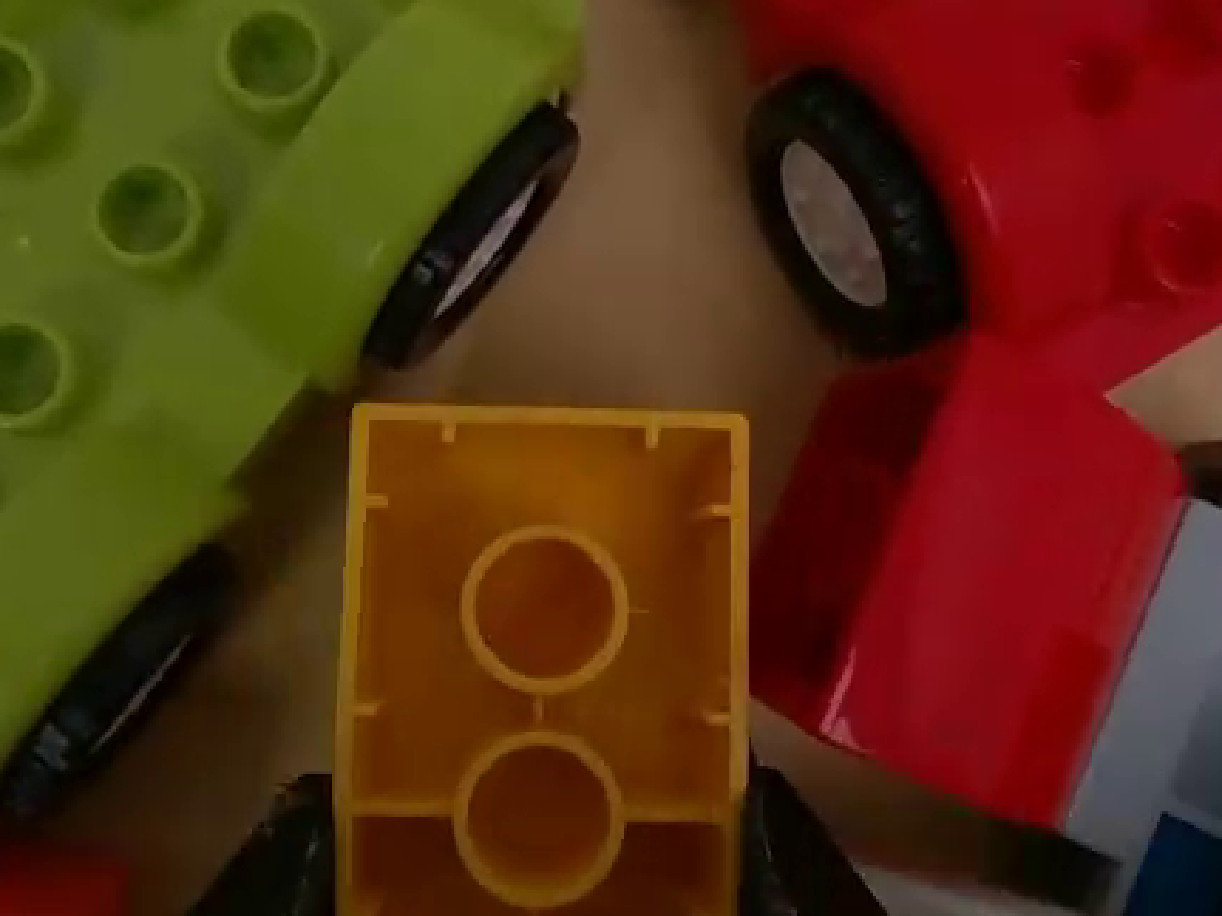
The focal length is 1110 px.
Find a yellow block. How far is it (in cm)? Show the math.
Location: (542, 520)
Opposite edges: (335, 757), (747, 757)
Size in the image = 747 − 335 = 412 px
True size ≈ 3.2 cm
Depth = focal length × true size / size in the image = 1110 × 3.2 / 412 = 8.6 cm
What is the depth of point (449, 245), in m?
0.091
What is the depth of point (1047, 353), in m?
0.088
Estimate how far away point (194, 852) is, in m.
0.109
